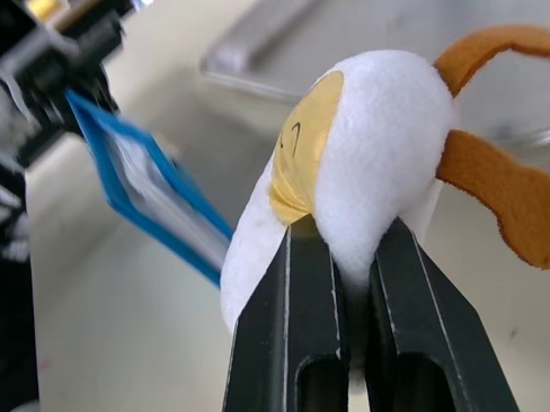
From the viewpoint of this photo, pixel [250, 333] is 6 centimeters away.
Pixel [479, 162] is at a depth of 8 centimeters.
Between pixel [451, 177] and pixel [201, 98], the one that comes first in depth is pixel [451, 177].
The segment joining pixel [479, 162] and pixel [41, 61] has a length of 29 centimeters.
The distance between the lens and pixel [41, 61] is 29 centimeters.
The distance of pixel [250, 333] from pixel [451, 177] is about 4 centimeters.
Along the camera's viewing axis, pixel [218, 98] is 34 centimeters out.
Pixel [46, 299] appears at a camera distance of 30 centimeters.
